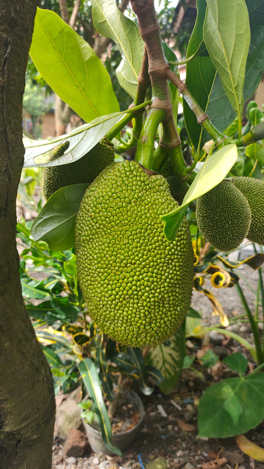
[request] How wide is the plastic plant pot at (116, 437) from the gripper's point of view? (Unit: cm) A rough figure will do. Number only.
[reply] 18
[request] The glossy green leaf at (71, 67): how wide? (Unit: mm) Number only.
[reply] 96
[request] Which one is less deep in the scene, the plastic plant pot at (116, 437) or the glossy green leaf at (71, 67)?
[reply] glossy green leaf
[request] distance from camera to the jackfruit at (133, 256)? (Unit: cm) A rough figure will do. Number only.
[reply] 51
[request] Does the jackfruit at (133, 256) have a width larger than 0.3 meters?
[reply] No.
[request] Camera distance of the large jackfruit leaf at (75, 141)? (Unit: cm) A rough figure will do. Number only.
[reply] 55
